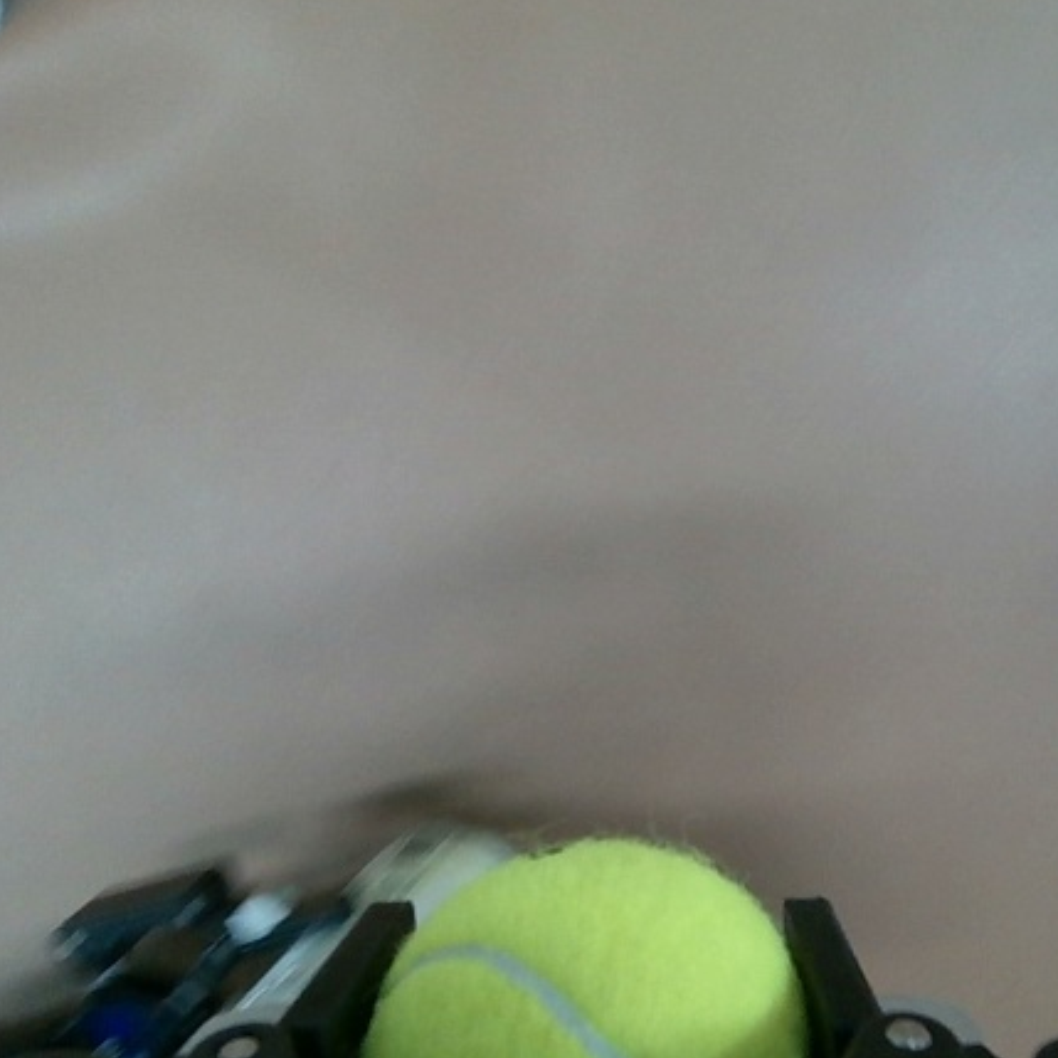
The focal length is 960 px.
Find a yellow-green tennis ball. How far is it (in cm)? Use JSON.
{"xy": [593, 1017], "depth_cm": 11.7}
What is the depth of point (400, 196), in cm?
38.8
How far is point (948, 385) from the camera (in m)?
0.373
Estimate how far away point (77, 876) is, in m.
0.465
